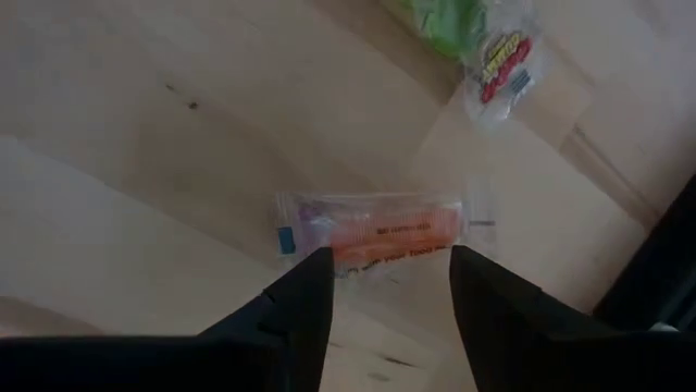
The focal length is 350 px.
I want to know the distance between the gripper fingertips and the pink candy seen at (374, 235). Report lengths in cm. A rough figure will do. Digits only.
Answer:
2
